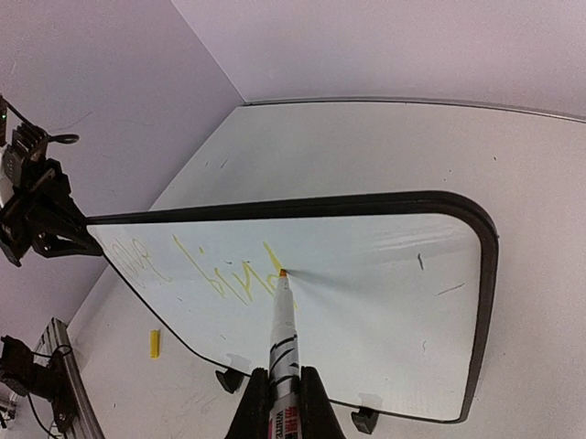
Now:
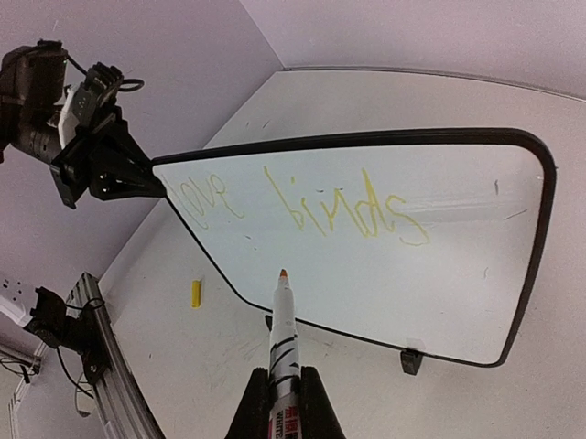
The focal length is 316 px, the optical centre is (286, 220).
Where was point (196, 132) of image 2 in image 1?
[157, 173]
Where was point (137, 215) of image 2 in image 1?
[102, 259]
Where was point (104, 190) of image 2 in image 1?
[46, 248]
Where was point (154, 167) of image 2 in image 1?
[87, 227]
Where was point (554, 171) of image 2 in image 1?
[495, 241]
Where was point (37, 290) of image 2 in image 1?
[2, 339]
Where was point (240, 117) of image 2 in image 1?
[200, 157]
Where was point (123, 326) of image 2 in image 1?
[90, 374]
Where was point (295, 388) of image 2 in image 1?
on the gripper
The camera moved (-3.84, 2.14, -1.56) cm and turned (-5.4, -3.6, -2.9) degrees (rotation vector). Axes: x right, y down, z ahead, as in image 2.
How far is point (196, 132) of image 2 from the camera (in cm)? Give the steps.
In image 1: (157, 173)
Lens distortion: too large to triangulate
Depth by eye ≈ 72.6 cm
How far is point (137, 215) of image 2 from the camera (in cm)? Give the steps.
In image 1: (102, 259)
Lens distortion: too large to triangulate
Depth by eye ≈ 70.2 cm
